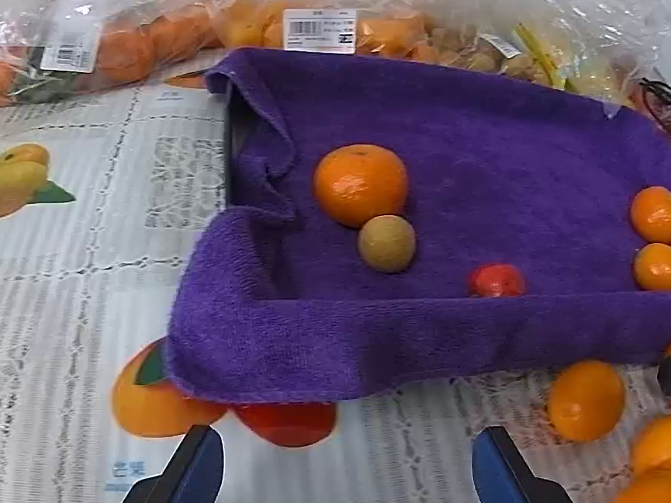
If a person described the small orange located at x=357, y=180 as being to the left of the small red fruit located at x=496, y=279 here, did they get it right?
Answer:
Yes.
If the image were spun half a turn in its own plane, would the small orange located at x=357, y=180 lie to the left or right of the small red fruit located at x=496, y=279?
Answer:
Right.
